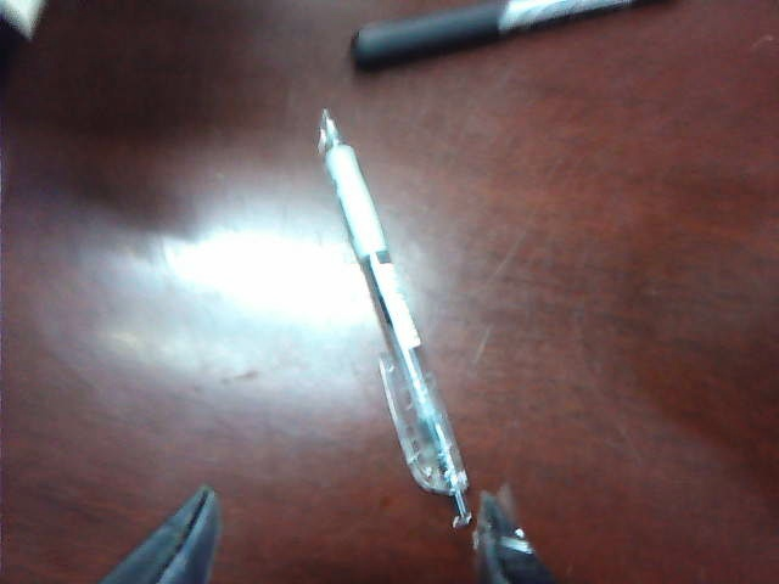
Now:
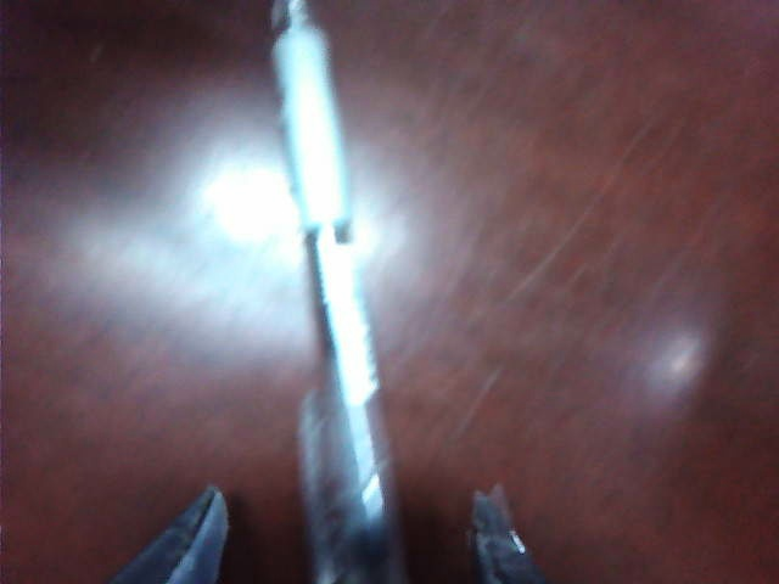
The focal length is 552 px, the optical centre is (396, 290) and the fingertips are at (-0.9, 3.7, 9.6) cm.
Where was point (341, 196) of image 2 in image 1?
[379, 236]
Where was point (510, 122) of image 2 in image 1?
[473, 175]
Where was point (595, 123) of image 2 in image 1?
[525, 167]
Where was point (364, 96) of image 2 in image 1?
[381, 175]
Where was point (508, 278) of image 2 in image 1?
[487, 268]
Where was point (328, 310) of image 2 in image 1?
[383, 302]
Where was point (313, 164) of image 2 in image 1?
[360, 221]
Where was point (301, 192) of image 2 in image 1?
[355, 238]
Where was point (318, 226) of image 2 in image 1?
[368, 256]
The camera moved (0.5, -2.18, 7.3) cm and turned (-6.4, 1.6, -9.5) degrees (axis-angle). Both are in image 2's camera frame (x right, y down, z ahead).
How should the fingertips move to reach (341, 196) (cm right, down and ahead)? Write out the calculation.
Match in image 1: (379, 236)
Lens distortion: small
Corrected for the turn = (379, 236) rotated by (6.4, -1.6, 9.5) degrees = (378, 170)
Disparity in x = 378 − 341 = 37 px
Pixels from centre = 378 − 396 = -18 px
Depth = (focal length × move right − pixels from centre × move ahead) ÷ disparity = (552 × 0.5 − (-18) × 7.3) ÷ 37 = (276 − (-131.4)) ÷ 37 = 407.4 ÷ 37 = 11.0 cm
Right of the camera = (x − centre x) × depth ÷ focal length = (341 − 396) × 11.0 ÷ 552 = -1.1 cm
Down from the camera = (y − centre y) × depth ÷ focal length = (196 − 290) × 11.0 ÷ 552 = -1.9 cm
From the fingertips = (right, down, depth) − fingertips = (-1.1, -1.9, 11.0) − (-0.9, 3.7, 9.6) = (-0.2, -5.6, 1.4) cm
Between the fingers? no
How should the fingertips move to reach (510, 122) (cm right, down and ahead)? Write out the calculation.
Match in image 1: (473, 175)
Lens distortion: small
Corrected for the turn = (473, 175) rotated by (6.4, -1.6, 9.5) degrees = (483, 123)
Disparity in x = 483 − 510 = -27 px
Pixels from centre = 483 − 396 = 87 px
Depth = (focal length × move right − pixels from centre × move ahead) ÷ disparity = (552 × 0.5 − 87 × 7.3) ÷ (-27) = (276 − 635.1) ÷ (-27) = -359.1 ÷ (-27) = 13.3 cm
Right of the camera = (x − centre x) × depth ÷ focal length = (510 − 396) × 13.3 ÷ 552 = 2.7 cm
Down from the camera = (y − centre y) × depth ÷ focal length = (122 − 290) × 13.3 ÷ 552 = -4.0 cm
From the fingertips = (right, down, depth) − fingertips = (2.7, -4.0, 13.3) − (-0.9, 3.7, 9.6) = (3.6, -7.7, 3.7) cm
Between the fingers? no
